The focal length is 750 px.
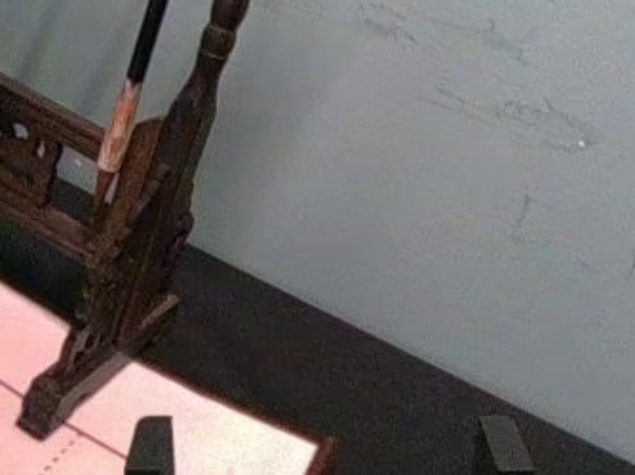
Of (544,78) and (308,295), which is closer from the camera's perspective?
(544,78)

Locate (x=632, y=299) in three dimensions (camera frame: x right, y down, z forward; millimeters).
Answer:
(169, 33, 410)

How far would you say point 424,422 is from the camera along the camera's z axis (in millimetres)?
391

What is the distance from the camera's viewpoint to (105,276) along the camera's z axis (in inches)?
11.14

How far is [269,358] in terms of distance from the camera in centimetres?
38.9

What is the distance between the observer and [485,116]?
39.4 centimetres

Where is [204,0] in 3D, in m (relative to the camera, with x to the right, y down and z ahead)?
(-0.062, -0.129, 0.402)

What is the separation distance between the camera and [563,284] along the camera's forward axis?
0.415m

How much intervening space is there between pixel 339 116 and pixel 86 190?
0.506 feet

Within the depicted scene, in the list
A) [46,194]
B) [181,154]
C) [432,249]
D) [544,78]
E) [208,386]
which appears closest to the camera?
[181,154]

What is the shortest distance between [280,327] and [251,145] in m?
0.104

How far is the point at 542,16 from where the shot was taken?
373 mm

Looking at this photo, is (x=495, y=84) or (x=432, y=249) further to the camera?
(x=432, y=249)

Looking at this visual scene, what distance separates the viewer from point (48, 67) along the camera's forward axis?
0.433 m

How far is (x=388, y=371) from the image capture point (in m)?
0.416

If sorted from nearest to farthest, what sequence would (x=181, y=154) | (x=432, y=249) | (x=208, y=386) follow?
1. (x=181, y=154)
2. (x=208, y=386)
3. (x=432, y=249)

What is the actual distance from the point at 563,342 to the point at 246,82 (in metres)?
0.230

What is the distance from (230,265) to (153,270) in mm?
135

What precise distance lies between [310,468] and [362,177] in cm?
16.2

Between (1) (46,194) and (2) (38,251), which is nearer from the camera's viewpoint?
(1) (46,194)

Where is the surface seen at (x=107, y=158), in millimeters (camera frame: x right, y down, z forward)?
(-81, -30, 285)

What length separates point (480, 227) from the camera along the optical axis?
16.30 inches

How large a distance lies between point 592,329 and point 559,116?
12.1 centimetres
